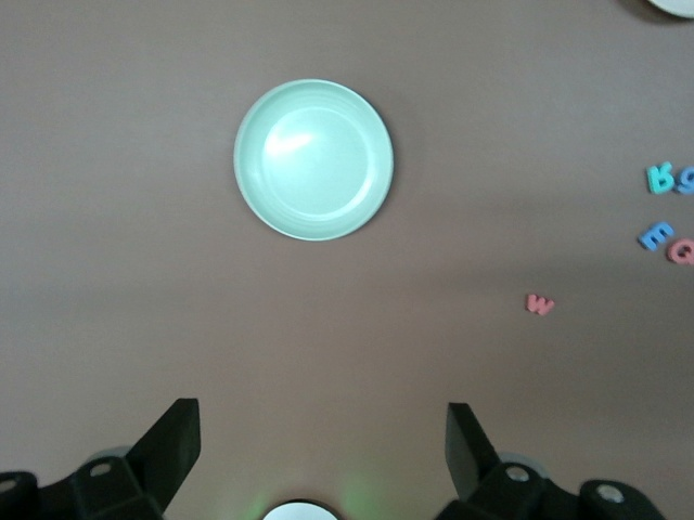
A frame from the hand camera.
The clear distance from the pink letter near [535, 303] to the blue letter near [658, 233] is 0.136m.
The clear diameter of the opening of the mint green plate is 0.190m.
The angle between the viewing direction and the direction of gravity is 14 deg.
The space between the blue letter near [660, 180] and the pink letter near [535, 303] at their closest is 0.188m.
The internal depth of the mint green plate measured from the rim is 0.019m.
